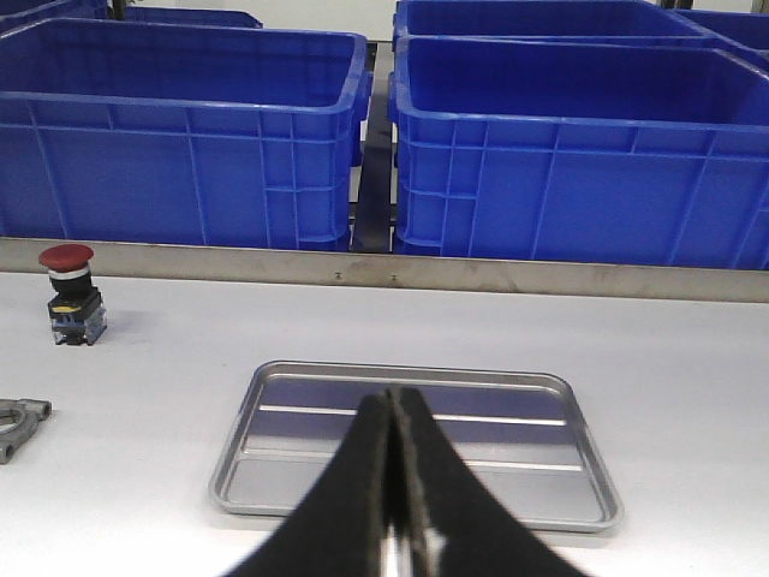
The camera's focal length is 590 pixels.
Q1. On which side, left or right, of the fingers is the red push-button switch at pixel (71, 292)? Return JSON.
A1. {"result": "left"}

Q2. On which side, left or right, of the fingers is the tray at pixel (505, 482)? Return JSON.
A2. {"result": "right"}

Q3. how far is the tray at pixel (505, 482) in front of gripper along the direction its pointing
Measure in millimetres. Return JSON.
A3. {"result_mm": 199}

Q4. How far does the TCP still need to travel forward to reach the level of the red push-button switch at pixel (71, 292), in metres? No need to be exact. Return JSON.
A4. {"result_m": 0.34}

